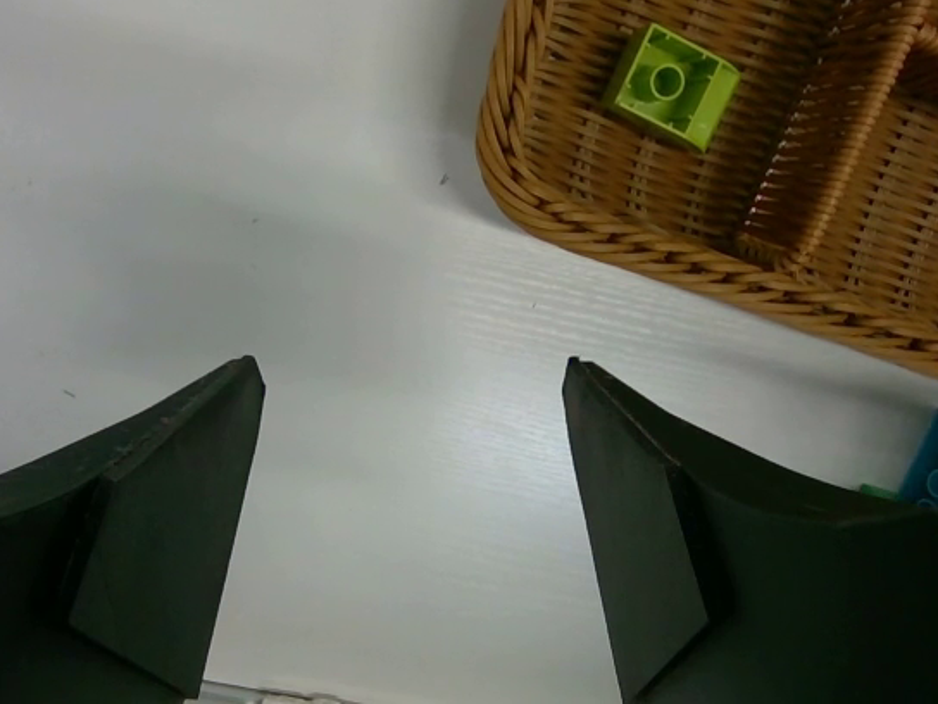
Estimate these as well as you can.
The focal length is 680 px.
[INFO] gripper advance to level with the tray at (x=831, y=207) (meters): 0.09
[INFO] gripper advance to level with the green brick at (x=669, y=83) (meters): 0.14
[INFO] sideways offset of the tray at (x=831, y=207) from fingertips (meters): right by 0.14
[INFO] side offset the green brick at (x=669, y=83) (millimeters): right by 95
